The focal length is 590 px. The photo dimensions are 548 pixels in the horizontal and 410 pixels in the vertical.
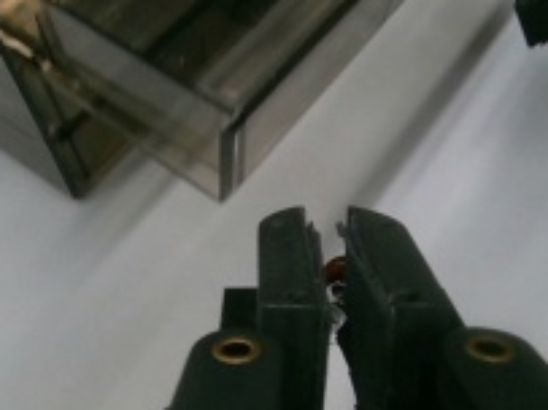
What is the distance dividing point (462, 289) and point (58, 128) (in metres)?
0.150

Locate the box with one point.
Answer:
[139,22]

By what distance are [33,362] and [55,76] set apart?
0.311ft

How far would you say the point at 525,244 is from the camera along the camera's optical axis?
22.0 centimetres

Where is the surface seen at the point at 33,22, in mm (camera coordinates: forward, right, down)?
(148, -61, -46)

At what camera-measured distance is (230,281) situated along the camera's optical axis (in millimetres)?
208

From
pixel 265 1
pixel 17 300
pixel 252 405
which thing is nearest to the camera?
pixel 252 405

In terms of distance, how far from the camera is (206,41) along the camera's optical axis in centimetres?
25.4

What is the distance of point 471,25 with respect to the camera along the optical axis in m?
0.279

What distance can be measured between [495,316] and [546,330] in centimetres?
1.8

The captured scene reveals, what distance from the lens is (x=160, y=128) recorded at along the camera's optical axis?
0.146m

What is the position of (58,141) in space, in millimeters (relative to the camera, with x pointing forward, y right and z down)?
(194, -72, -21)

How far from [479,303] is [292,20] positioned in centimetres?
15.3

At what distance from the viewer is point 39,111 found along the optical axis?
0.179m

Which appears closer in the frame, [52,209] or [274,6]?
[52,209]

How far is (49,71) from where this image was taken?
0.527 feet

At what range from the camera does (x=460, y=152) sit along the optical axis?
0.241m

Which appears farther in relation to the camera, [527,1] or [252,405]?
[527,1]
